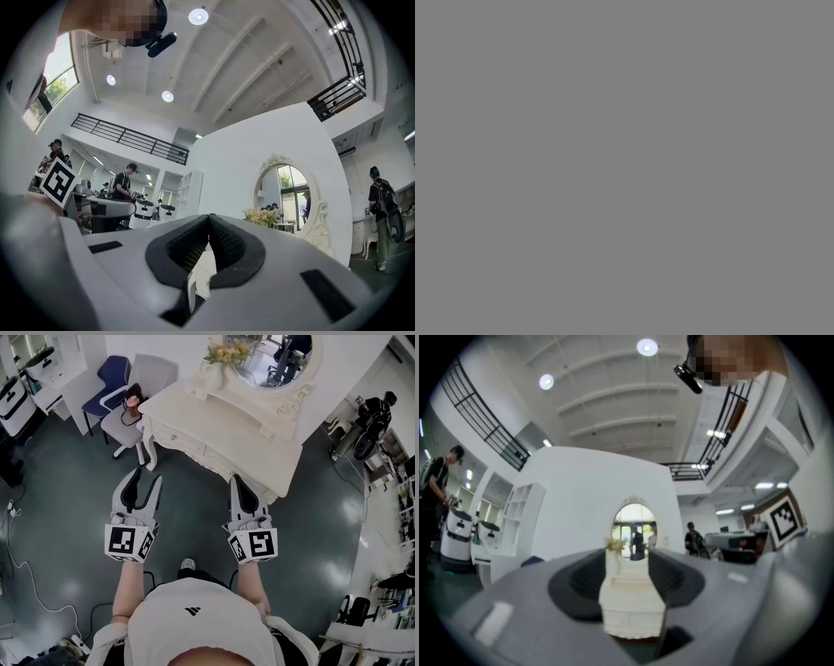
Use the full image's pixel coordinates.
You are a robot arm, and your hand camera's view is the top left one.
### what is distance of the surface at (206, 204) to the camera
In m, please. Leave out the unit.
1.58

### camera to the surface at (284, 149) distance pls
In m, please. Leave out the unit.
0.72

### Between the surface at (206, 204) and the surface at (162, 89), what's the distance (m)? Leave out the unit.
5.46

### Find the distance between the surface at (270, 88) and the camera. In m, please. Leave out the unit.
3.25

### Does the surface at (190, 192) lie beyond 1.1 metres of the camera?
yes

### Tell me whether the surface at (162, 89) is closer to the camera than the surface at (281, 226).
no

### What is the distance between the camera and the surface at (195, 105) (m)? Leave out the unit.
4.77

